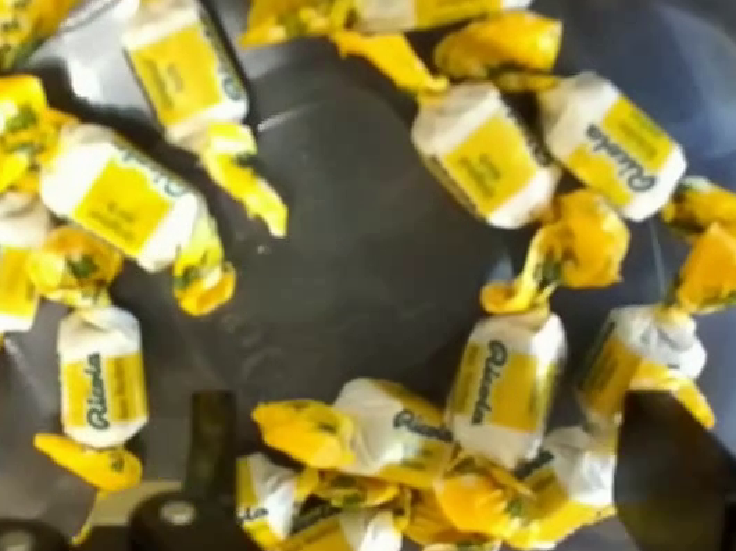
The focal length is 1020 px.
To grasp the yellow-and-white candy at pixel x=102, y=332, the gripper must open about 0.014 metres.
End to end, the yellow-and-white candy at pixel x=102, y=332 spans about 0.025 metres.
